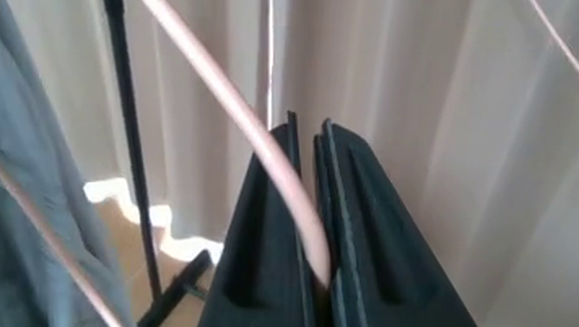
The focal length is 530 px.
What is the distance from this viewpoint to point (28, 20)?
1.071m

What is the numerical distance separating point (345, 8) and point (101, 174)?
85.9cm

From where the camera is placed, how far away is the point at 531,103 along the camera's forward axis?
2.269ft

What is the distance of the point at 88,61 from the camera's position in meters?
1.038

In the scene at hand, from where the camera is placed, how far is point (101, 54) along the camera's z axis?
1.016m

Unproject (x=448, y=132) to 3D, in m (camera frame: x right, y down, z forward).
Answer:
(0.226, -0.044, 0.764)

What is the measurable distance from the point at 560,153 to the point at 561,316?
0.339 meters

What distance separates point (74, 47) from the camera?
3.401ft

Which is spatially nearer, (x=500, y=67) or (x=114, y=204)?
(x=500, y=67)

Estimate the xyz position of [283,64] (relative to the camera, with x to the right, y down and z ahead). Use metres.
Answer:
(-0.008, -0.150, 0.804)

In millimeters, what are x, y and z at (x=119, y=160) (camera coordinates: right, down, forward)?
(-400, -8, 1247)

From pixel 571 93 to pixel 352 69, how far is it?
28.1 cm

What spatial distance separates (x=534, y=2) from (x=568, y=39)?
2.47 inches

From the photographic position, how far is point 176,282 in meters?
1.222

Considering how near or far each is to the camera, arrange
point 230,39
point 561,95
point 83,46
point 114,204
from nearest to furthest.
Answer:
point 561,95, point 230,39, point 83,46, point 114,204

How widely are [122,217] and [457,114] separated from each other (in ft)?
3.088

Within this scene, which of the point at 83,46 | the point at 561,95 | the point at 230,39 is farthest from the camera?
the point at 83,46

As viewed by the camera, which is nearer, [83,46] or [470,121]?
[470,121]

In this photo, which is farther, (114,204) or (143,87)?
(114,204)

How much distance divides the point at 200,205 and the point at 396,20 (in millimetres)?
641

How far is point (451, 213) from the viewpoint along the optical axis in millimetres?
870

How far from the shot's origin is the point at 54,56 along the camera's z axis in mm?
1104

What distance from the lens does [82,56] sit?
1038 mm
